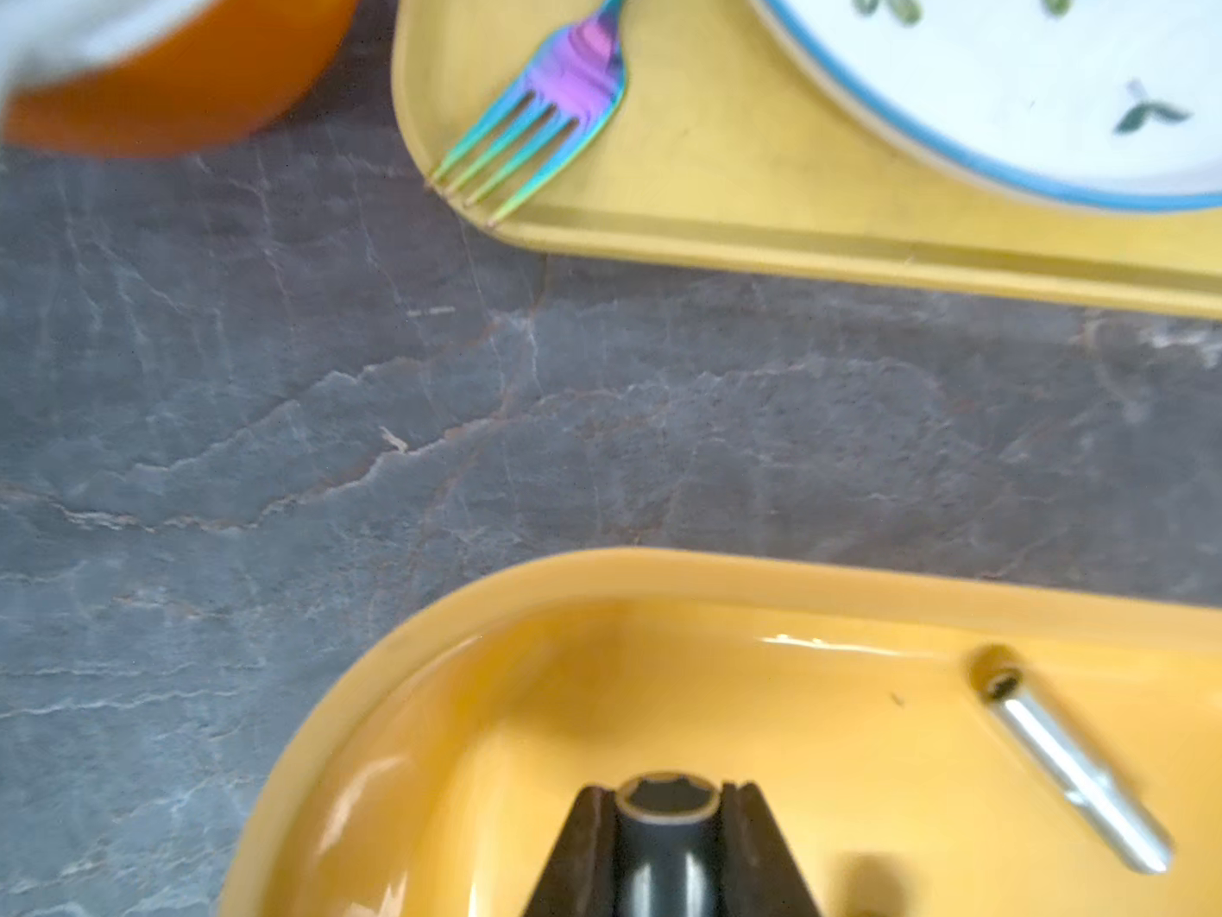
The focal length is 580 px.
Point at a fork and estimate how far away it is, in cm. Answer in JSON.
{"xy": [551, 101], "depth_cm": 13.8}
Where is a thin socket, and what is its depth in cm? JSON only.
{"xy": [1071, 765], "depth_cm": 12.7}
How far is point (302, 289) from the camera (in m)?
0.14
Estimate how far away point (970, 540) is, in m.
0.14
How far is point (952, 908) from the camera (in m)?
0.13
